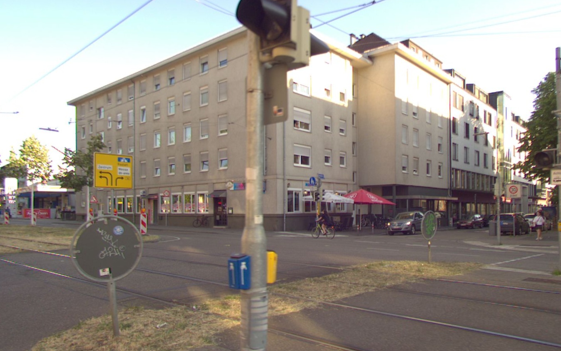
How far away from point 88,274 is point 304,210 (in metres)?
23.2

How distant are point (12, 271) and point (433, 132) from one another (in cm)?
4027

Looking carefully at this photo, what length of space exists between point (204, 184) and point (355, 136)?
1462cm

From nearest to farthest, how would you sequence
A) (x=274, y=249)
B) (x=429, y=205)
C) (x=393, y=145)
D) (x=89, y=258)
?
(x=89, y=258), (x=274, y=249), (x=393, y=145), (x=429, y=205)

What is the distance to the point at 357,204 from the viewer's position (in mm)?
35821

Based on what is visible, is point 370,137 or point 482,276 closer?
point 482,276

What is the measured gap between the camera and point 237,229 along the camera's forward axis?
32474mm

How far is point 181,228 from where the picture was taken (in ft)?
124

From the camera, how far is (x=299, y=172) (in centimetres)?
3155

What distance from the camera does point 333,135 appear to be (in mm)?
35007

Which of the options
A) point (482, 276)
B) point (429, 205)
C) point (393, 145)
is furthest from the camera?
point (429, 205)

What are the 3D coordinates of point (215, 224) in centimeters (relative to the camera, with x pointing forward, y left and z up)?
(3461, 536, -396)

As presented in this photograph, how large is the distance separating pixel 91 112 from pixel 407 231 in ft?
134

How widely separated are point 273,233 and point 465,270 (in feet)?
69.1

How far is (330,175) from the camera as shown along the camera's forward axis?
3436 centimetres

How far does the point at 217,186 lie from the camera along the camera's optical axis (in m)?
34.4

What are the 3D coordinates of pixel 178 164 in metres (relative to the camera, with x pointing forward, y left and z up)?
(38.30, 9.13, 0.93)

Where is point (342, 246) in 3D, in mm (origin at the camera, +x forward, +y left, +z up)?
(17630, -2690, -2994)

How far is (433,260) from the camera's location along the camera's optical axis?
11720 millimetres

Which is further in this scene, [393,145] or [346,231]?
[393,145]

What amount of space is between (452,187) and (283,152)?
81.7ft

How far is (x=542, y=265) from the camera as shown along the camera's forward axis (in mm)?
10976

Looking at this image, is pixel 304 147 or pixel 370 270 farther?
pixel 304 147
